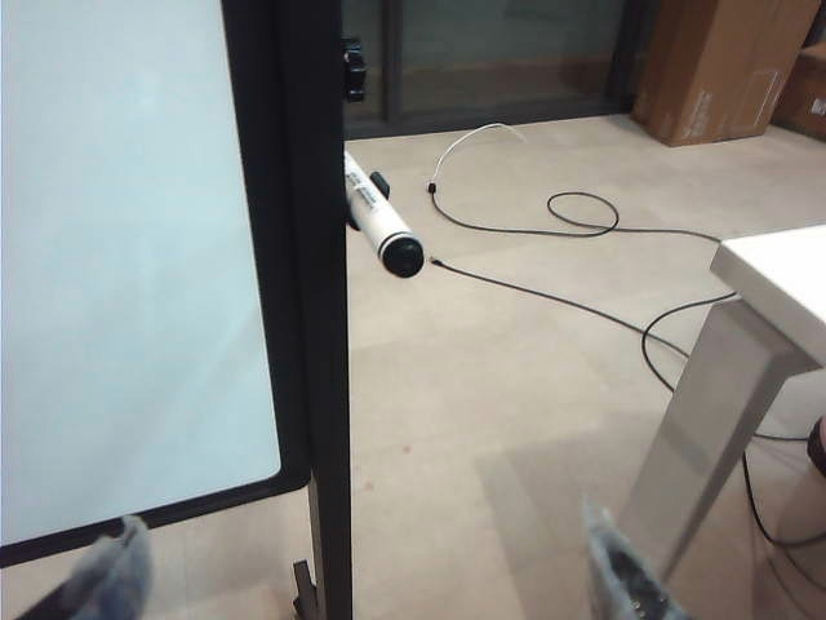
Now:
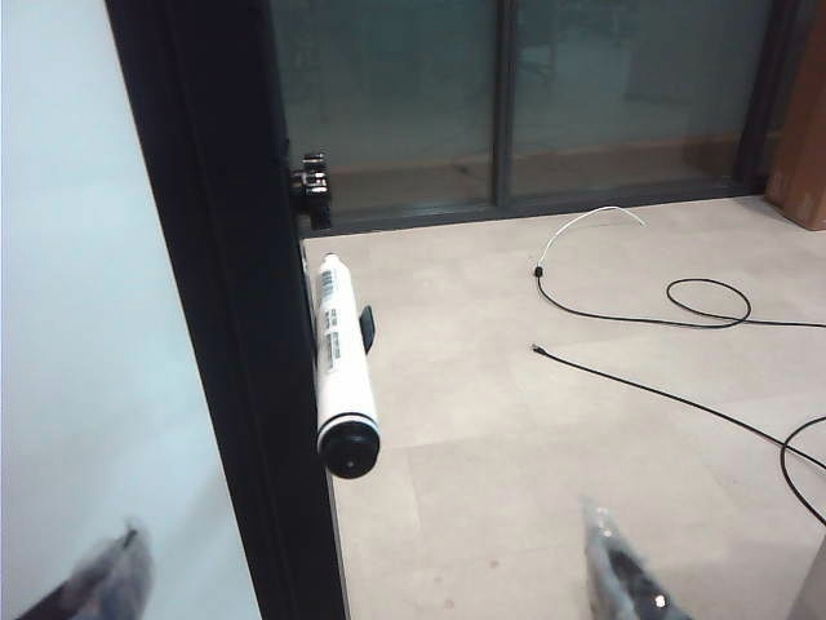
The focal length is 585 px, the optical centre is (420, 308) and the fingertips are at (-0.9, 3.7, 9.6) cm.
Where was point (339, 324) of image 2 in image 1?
[363, 182]
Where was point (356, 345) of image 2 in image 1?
[382, 195]
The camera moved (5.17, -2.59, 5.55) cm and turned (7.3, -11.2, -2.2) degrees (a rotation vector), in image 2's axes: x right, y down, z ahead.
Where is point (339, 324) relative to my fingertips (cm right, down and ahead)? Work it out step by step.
Same point in image 1: (363, 182)
Lens distortion: small
Without the rotation = (363, 182) rotated by (-7.3, 11.2, 2.2) degrees = (481, 259)
Parallax in x = 481 - 339 = 142 px
Pixels from centre = 481 - 420 = 61 px
Depth = (focal length * move right - pixels from centre * move ahead) / parallax = (585 * 5.17 - 61 * 5.55) / 142 = (3024.45 - 338.55) / 142 = 2685.9 / 142 = 18.9 cm
Right of the camera = (x - centre x) * depth / focal length = (339 - 420) * 18.9 / 585 = -2.6 cm
Down from the camera = (y - centre y) * depth / focal length = (324 - 308) * 18.9 / 585 = 0.5 cm
Offset = (right, down, depth) - fingertips = (-2.6, 0.5, 18.9) - (-0.9, 3.7, 9.6) = (-1.7, -3.2, 9.3) cm
Between the fingers? no
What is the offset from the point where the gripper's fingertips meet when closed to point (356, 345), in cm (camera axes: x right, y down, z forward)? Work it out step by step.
Same point in image 1: (382, 195)
Lens distortion: small
Without the rotation = (382, 195) rotated by (-7.3, 11.2, 2.2) degrees = (500, 271)
Parallax in x = 500 - 356 = 144 px
Pixels from centre = 500 - 420 = 80 px
Depth = (focal length * move right - pixels from centre * move ahead) / parallax = (585 * 5.17 - 80 * 5.55) / 144 = (3024.45 - 444) / 144 = 2580.45 / 144 = 17.9 cm
Right of the camera = (x - centre x) * depth / focal length = (356 - 420) * 17.9 / 585 = -2.0 cm
Down from the camera = (y - centre y) * depth / focal length = (345 - 308) * 17.9 / 585 = 1.1 cm
Offset = (right, down, depth) - fingertips = (-2.0, 1.1, 17.9) - (-0.9, 3.7, 9.6) = (-1.1, -2.6, 8.3) cm
Between the fingers? no
